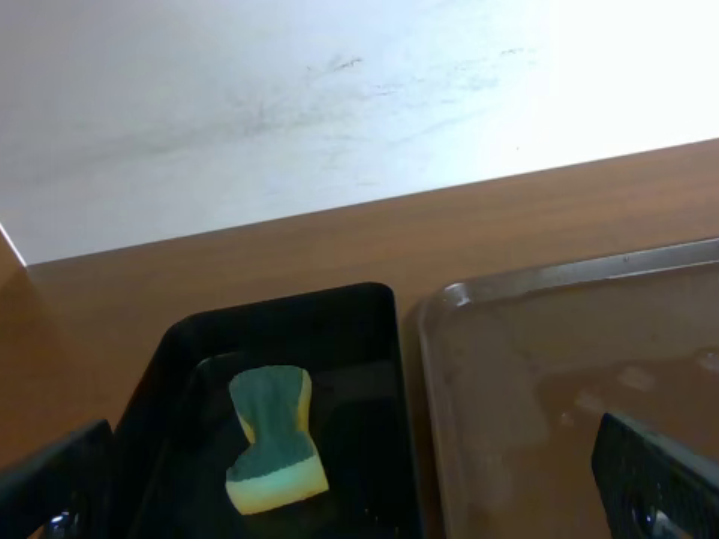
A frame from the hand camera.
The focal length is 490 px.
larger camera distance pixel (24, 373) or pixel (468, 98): Pixel (468, 98).
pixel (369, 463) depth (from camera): 29 cm.
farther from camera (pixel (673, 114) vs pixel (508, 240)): Pixel (673, 114).
